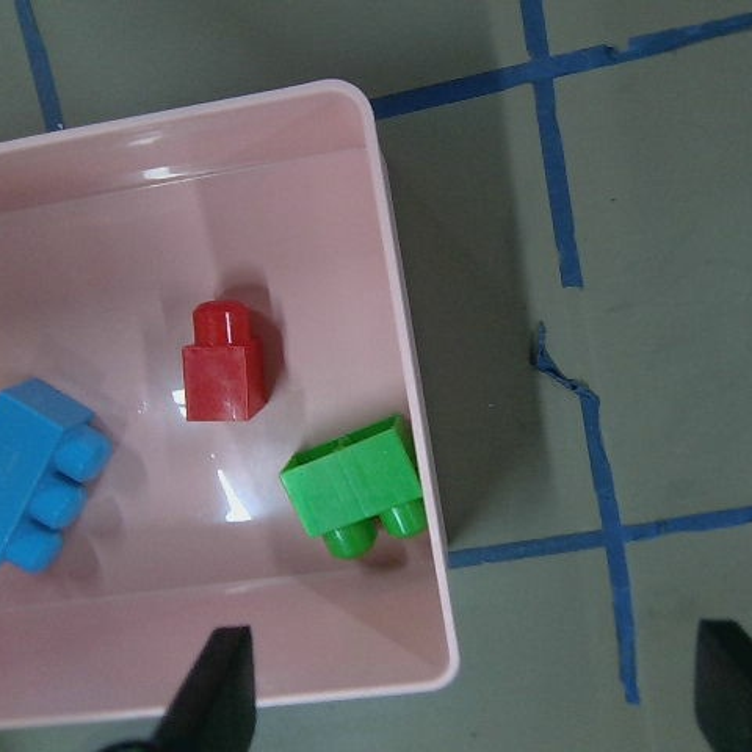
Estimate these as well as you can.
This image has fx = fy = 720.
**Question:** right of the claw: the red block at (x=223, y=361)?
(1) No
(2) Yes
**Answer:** (1) No

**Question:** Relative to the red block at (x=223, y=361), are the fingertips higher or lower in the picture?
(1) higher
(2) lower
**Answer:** (2) lower

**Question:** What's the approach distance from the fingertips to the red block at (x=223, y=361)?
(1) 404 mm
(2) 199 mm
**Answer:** (2) 199 mm

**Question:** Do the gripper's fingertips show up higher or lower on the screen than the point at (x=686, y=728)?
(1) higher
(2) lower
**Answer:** (1) higher

